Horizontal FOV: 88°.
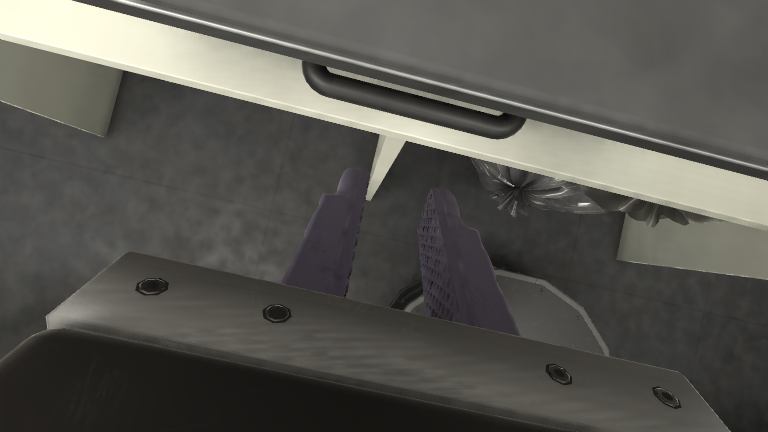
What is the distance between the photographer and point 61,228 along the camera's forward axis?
1107 millimetres

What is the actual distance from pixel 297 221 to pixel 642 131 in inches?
40.38

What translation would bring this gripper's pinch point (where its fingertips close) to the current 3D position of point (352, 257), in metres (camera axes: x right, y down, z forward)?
(-0.014, 0.018, -0.070)

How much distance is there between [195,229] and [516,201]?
0.874 m

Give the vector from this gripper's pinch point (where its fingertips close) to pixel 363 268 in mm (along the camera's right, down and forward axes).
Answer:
(-64, 159, 978)

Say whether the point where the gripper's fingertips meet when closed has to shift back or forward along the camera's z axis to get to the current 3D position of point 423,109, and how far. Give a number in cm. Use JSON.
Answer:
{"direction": "forward", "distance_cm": 3.8}

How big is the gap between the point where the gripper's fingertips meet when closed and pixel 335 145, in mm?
1012

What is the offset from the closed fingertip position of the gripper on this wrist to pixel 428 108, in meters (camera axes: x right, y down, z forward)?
(0.020, -0.054, 0.038)

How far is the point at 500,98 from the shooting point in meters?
0.200

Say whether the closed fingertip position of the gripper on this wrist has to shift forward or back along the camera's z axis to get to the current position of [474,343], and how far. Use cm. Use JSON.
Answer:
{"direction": "back", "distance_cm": 11.3}

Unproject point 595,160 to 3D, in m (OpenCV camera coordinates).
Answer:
(0.170, -0.045, 0.322)

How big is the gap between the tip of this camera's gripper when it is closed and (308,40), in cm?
8.5

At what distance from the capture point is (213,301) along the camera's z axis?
0.066m

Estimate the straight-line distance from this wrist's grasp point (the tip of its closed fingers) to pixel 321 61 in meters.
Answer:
0.082

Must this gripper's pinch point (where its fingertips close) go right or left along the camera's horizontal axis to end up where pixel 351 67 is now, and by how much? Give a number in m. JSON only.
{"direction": "left", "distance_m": 0.021}

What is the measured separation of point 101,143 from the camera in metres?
1.120

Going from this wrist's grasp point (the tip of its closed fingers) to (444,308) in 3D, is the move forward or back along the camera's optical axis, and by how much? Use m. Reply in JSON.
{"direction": "back", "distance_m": 0.073}

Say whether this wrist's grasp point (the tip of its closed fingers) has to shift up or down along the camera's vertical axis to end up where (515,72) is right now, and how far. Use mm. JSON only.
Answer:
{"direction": "up", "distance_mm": 62}

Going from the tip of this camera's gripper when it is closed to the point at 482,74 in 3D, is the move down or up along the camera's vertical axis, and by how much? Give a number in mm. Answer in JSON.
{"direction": "up", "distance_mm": 60}

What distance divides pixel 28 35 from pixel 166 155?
2.987 feet
